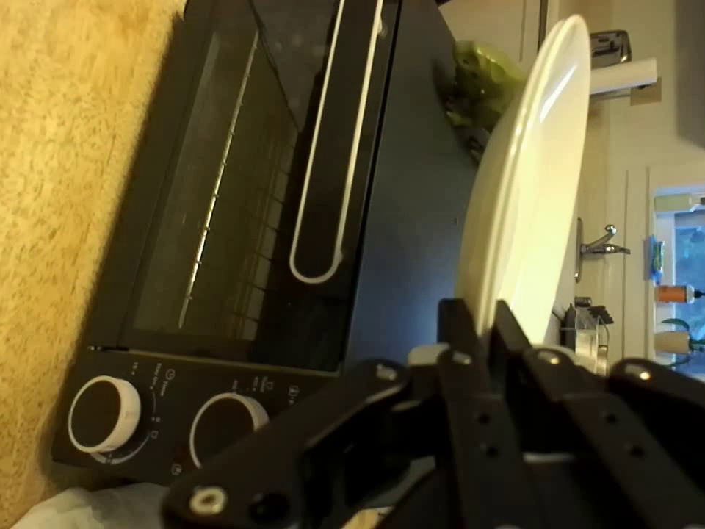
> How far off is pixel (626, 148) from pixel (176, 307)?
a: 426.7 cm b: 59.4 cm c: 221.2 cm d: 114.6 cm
c
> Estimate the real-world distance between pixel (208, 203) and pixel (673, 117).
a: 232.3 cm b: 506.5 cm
a
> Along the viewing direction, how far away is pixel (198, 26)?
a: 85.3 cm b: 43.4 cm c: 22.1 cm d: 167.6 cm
b
